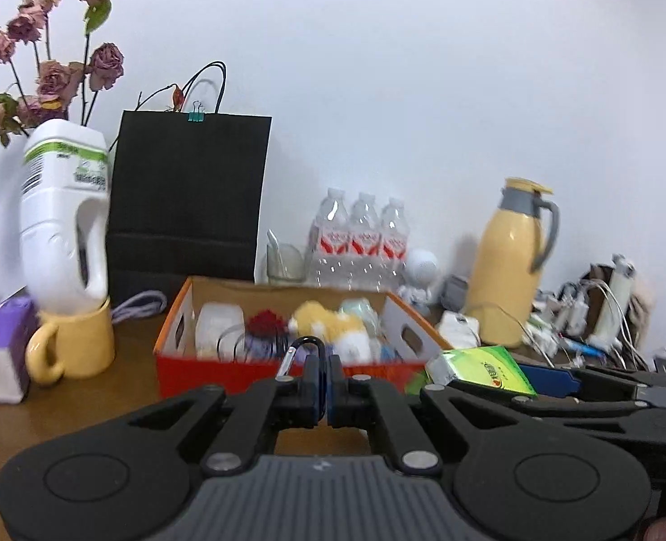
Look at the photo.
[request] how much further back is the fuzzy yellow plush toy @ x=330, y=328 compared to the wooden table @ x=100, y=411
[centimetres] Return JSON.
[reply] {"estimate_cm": 17}
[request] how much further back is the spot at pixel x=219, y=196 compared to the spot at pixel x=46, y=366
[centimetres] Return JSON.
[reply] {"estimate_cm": 24}
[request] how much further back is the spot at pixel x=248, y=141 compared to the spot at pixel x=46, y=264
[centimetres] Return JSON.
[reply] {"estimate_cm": 23}
